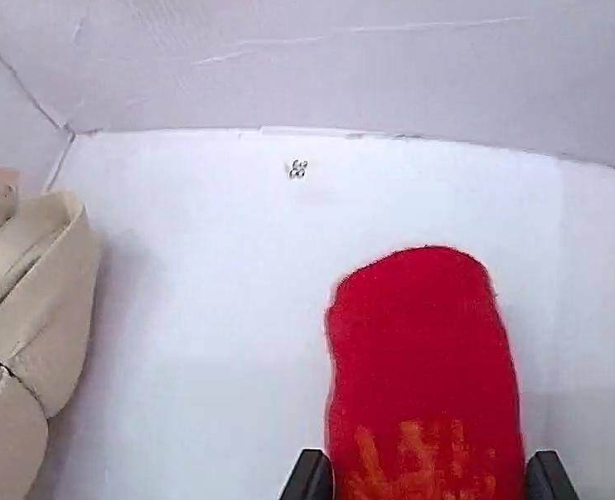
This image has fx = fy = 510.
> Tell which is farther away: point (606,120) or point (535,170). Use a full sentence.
Depth comparison of point (606,120) and point (535,170): the farther is point (535,170).
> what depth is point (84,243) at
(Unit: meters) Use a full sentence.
Relative to the camera, point (84,243) sits at a depth of 0.197 metres.
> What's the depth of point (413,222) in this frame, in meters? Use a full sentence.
Point (413,222) appears at a camera distance of 0.204 metres.
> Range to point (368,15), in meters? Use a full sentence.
From where the picture was taken, point (368,15) is about 0.167 metres away.
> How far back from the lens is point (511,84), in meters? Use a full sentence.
Point (511,84) has a depth from the camera of 0.177 metres.
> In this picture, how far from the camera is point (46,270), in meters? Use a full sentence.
From the lens, point (46,270) is about 0.179 metres away.
